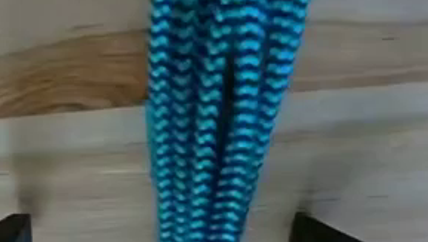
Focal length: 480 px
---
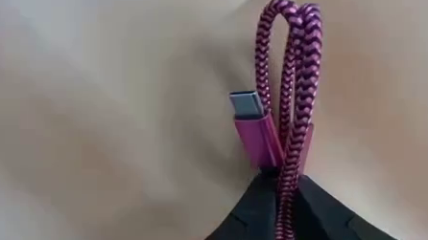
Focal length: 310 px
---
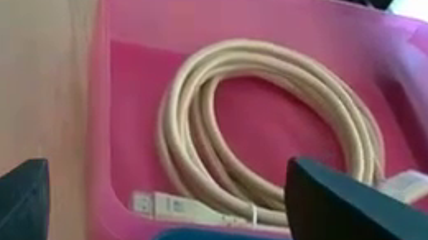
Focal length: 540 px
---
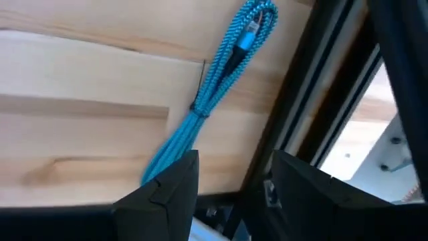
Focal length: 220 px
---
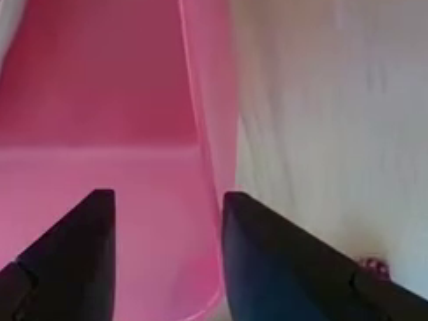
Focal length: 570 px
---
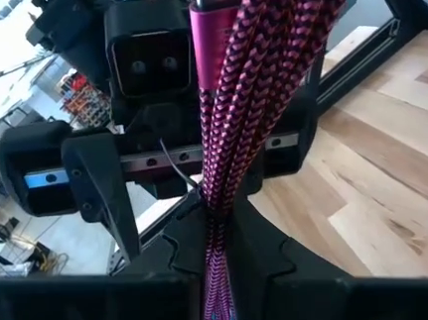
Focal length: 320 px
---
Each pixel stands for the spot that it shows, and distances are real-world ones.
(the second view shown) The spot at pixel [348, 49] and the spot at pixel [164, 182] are 3.1 in apart.
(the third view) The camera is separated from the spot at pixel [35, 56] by 13.0 in.
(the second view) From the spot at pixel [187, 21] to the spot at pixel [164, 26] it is 0.3 in.
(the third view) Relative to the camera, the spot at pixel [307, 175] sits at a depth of 4.0 in.
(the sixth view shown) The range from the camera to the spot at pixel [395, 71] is 21.4 in.
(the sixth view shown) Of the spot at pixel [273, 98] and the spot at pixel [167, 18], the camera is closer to the spot at pixel [273, 98].
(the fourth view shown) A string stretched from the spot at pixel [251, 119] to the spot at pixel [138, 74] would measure 4.0 in.
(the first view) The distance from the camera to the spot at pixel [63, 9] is 3.6 in.
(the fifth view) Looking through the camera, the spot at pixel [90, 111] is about 7.3 in away.
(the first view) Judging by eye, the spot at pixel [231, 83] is 3.5 in from the camera.
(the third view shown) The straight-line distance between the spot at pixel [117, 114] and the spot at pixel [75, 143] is 1.5 in.
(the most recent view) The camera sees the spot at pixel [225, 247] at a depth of 3.6 in.
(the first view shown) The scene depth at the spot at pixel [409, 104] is 4.1 in.
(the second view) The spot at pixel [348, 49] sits 4.0 in from the camera.
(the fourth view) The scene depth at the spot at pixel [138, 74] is 5.6 in.
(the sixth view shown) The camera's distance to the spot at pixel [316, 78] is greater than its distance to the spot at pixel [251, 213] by 18.8 in.
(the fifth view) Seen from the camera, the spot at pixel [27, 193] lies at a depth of 7.3 in.
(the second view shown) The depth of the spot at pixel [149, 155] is 4.5 in.
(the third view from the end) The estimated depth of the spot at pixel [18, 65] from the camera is 4.7 in.
